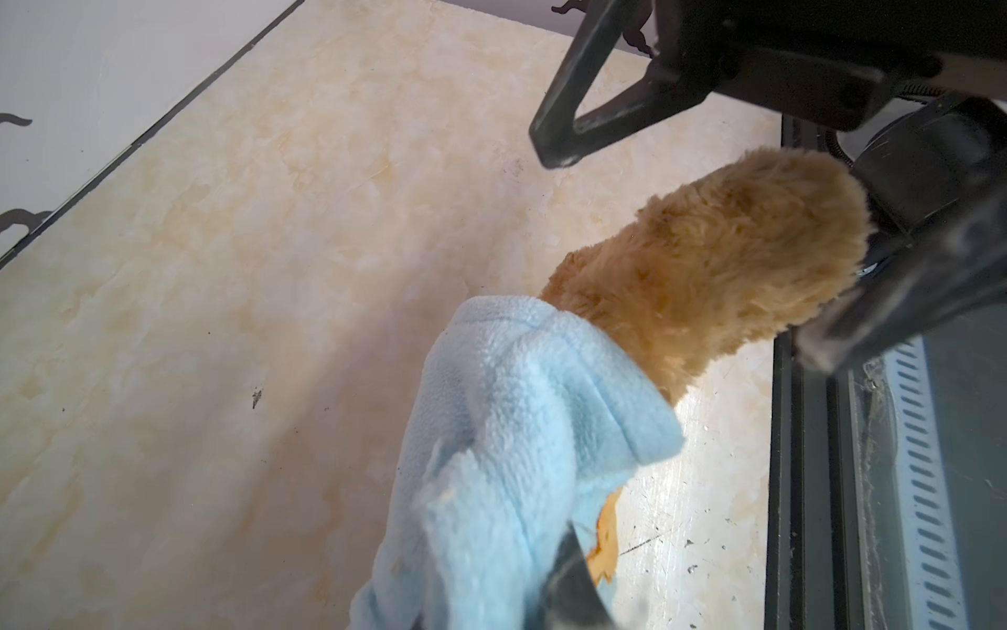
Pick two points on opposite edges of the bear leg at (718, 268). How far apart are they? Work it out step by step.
Physical span ≈ 4.7 cm
Edge pixels: (669, 193), (764, 339)
Span in the image = sqrt((764 - 669)^2 + (339 - 193)^2) = 174 px
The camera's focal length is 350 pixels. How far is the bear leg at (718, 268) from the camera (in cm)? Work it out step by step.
Depth = focal length * physical span / span in the image = 350 * 4.7 / 174 = 9.5 cm
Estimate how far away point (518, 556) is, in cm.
6.1
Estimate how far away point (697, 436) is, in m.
0.290
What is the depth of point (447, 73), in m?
0.475
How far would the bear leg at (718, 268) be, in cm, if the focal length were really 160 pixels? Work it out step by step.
Depth = focal length * physical span / span in the image = 160 * 4.7 / 174 = 4.3 cm
